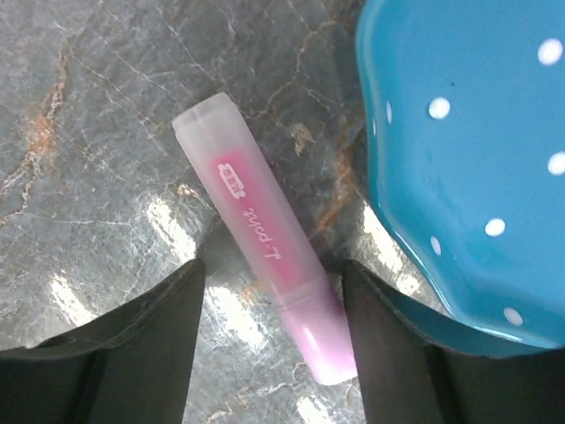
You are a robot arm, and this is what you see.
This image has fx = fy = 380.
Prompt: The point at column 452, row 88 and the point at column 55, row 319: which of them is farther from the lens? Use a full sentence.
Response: Measured from the camera, the farther of the point at column 452, row 88 and the point at column 55, row 319 is the point at column 55, row 319.

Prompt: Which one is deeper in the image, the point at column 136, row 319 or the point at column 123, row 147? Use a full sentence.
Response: Looking at the point at column 123, row 147 and the point at column 136, row 319, the one further back is the point at column 123, row 147.

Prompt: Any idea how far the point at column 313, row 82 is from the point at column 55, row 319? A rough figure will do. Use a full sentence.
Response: The actual distance between the point at column 313, row 82 and the point at column 55, row 319 is close to 14 centimeters.

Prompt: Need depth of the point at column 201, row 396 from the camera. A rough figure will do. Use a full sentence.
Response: The photo places the point at column 201, row 396 at a depth of 17 centimeters.

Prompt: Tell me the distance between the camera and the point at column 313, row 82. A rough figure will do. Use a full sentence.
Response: The distance between the lens and the point at column 313, row 82 is 13 centimeters.

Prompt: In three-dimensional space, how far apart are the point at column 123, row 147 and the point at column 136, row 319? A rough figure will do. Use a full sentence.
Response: The real-world distance between the point at column 123, row 147 and the point at column 136, row 319 is approximately 7 centimeters.

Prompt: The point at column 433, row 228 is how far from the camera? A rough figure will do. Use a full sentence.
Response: The camera sees the point at column 433, row 228 at a depth of 13 centimeters.

